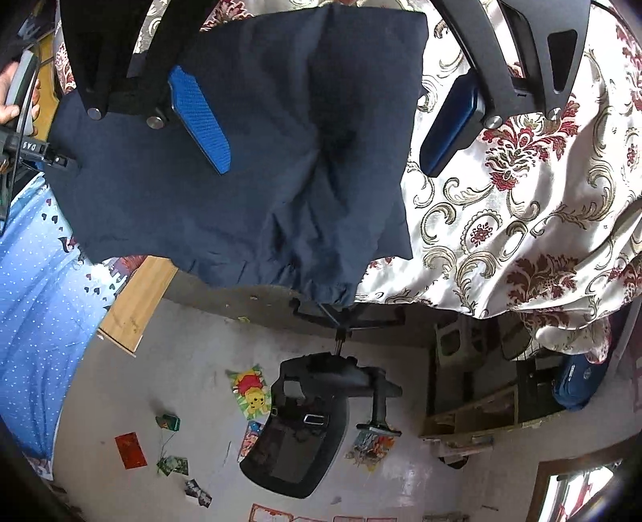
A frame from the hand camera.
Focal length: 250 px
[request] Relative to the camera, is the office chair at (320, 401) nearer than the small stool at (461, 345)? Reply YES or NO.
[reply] YES
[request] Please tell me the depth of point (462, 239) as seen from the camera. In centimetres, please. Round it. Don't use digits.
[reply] thirty-three centimetres
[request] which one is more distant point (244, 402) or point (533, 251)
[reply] point (244, 402)
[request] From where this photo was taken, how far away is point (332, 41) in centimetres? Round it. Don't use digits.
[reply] thirteen centimetres
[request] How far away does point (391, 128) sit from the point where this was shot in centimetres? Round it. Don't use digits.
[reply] fifteen centimetres
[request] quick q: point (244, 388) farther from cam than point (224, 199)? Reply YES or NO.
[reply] YES
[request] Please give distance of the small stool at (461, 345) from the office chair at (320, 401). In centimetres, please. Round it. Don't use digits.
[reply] eighty-six centimetres
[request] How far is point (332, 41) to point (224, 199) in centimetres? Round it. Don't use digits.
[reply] fifteen centimetres
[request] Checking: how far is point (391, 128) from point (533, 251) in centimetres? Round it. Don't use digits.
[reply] thirty-four centimetres
